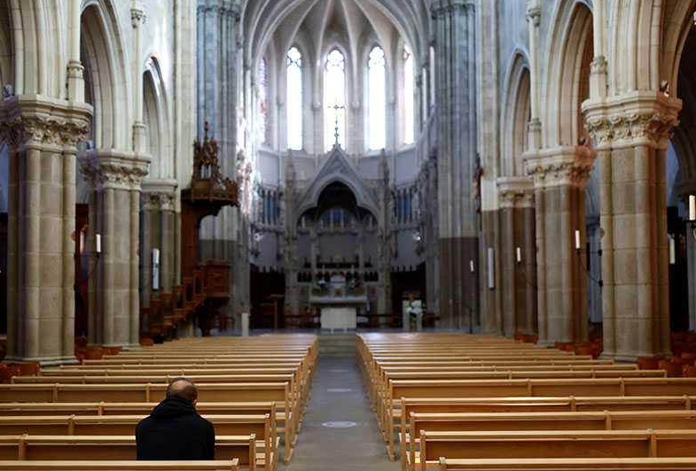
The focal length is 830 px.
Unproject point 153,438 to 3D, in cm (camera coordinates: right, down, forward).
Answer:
(-102, 107, 430)

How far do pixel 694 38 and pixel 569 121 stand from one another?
18.4ft

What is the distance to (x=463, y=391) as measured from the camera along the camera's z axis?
7.97 m

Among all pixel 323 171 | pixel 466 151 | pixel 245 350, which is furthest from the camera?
pixel 323 171

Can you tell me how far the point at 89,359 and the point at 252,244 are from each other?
31289 mm

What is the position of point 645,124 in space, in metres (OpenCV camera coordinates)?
(4.84, -1.81, 13.63)

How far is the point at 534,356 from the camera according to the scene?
1232 cm

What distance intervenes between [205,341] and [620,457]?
14.7 m

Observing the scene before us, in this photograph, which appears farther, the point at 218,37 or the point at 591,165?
the point at 218,37

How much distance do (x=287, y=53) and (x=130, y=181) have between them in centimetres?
3534

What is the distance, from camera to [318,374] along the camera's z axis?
19.3 m

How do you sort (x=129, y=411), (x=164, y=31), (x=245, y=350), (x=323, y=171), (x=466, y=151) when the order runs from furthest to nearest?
(x=323, y=171)
(x=466, y=151)
(x=164, y=31)
(x=245, y=350)
(x=129, y=411)

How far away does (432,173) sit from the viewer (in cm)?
3809

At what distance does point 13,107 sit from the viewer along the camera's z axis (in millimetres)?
13157

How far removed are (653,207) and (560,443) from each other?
389 inches

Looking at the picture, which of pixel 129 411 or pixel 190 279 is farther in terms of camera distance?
pixel 190 279

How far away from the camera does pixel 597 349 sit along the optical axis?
15.7 metres

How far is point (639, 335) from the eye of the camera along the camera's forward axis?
43.9ft

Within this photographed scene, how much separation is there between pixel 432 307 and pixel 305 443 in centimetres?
2796

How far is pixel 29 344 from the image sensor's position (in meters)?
12.8

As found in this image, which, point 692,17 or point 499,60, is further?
point 499,60

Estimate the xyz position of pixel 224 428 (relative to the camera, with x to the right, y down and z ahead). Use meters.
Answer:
(-0.87, 1.36, 5.78)

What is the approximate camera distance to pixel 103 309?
57.2 feet
